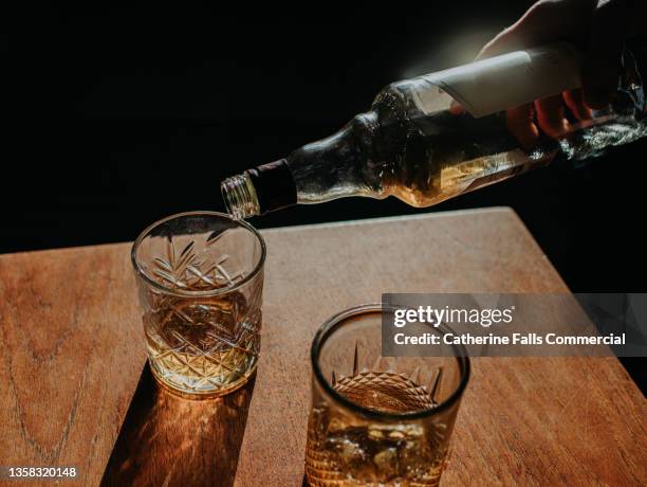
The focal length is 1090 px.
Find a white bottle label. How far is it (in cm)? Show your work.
Location: (505, 78)
Opposite edges: (414, 97), (579, 64)
Size in the image = √((579 − 414)² + (97 − 64)²) = 168 px
Real size ≈ 10.1 cm
Distance = focal length × real size ÷ size in the image = 1090 × 10.1 ÷ 168 = 65.5 cm
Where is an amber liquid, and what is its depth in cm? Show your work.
Location: (203, 344)
Opposite edges: (147, 343), (259, 345)
Size in the image = √((259 − 147)² + (345 − 343)²) = 112 px
Real size ≈ 6.8 cm
Distance = focal length × real size ÷ size in the image = 1090 × 6.8 ÷ 112 = 66.2 cm
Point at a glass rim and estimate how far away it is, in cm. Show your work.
Location: (363, 409)
Opposite edges: (312, 341), (458, 398)
Size in the image = √((458 − 312)² + (398 − 341)²) = 157 px
Real size ≈ 8.4 cm
Distance = focal length × real size ÷ size in the image = 1090 × 8.4 ÷ 157 = 58.3 cm
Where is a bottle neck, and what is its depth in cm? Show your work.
Location: (310, 174)
Opposite edges: (225, 203), (373, 150)
Size in the image = √((373 − 225)² + (203 − 150)²) = 157 px
Real size ≈ 9.9 cm
Distance = focal length × real size ÷ size in the image = 1090 × 9.9 ÷ 157 = 68.7 cm
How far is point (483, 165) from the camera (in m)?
0.696
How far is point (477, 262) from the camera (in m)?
0.798
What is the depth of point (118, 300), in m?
0.742
